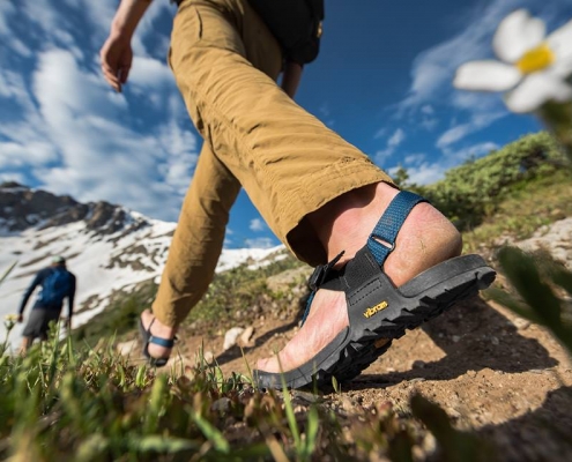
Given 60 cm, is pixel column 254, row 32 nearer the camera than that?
No.

